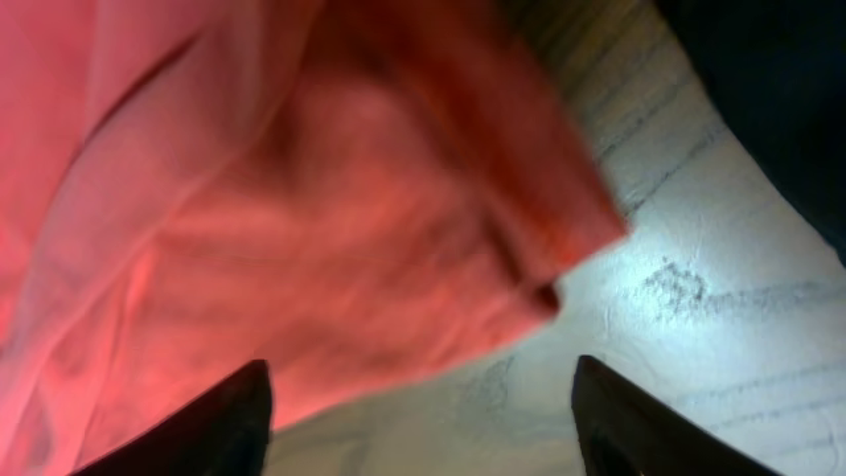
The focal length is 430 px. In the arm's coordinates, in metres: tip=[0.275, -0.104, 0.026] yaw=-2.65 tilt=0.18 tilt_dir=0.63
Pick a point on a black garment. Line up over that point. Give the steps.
Black garment: pixel (764, 45)
Going straight down, the gripper lands at: (441, 299)
Error right in the picture ~ 0.062 m
Error up in the picture ~ 0.070 m
Picture right, in the arm's axes = (cos(yaw), sin(yaw)) = (cos(-2.65), sin(-2.65)) = (-0.882, -0.472)
Picture up, in the arm's axes = (-sin(yaw), cos(yaw)) = (0.472, -0.882)
Move = error right * picture right + error up * picture up = 0.062 * (-0.882, -0.472) + 0.070 * (0.472, -0.882) = (-0.022, -0.091) m
Target = tip + move = (0.275, -0.104) + (-0.022, -0.091) = (0.253, -0.195) m
Distance to move = sqrt((-0.022)**2 + (-0.091)**2) = 0.094 m
Already lined up (within 0.02 m)? 0.094 >= 0.02, so no
